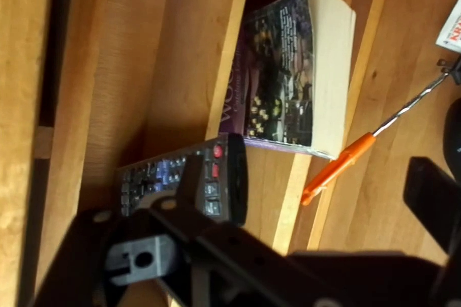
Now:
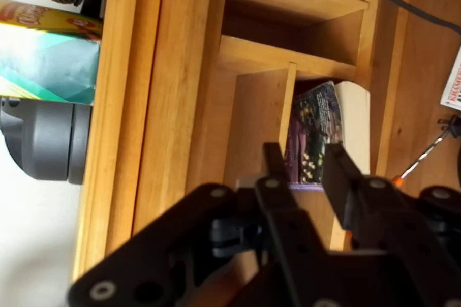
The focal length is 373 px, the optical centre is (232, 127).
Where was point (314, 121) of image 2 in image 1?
[273, 51]
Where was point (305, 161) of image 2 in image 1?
[255, 108]
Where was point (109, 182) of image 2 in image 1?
out of view
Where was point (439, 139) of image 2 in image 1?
[427, 90]
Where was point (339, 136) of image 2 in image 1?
[307, 76]
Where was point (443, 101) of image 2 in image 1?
[440, 40]
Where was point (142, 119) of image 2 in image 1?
out of view
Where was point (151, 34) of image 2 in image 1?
out of view
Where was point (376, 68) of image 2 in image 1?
out of view
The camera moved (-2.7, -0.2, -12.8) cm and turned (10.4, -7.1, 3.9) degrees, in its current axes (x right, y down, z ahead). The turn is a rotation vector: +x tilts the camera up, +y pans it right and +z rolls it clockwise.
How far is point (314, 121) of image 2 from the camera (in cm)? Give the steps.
Match in image 1: (273, 51)
Lens distortion: small
Without the rotation = (273, 51) rotated by (-10.4, 7.1, -3.9) degrees = (316, 115)
Parallax in y = 115 - 121 = -6 px, too small to triangulate
Estimated depth ≈ 41.2 cm
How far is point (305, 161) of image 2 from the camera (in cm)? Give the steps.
Match in image 1: (255, 108)
Lens distortion: small
Without the rotation = (255, 108) rotated by (-10.4, 7.1, -3.9) degrees = (303, 173)
Parallax in y = 173 - 161 = 12 px
Pixels from centre = 173 - 127 = 46 px
Depth = (focal length * move down - pixels from centre * move ahead) / parallax = (373 * (-0.2) - 46 * (-12.8)) / 12 = (-74.6 - (-588.8)) / 12 = 514.2 / 12 = 42.9 cm
